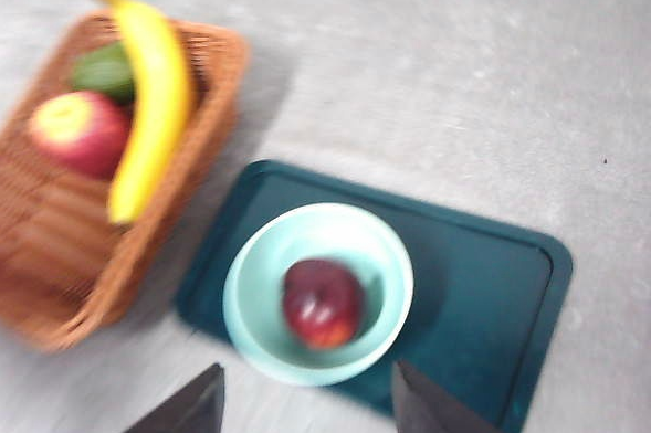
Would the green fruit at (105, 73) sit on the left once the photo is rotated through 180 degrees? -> No
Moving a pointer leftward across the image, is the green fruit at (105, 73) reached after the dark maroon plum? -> Yes
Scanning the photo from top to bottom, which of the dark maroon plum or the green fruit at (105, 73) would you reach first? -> The green fruit
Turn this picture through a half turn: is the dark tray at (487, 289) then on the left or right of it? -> Left
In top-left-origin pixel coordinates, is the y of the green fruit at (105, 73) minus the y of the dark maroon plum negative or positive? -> Negative
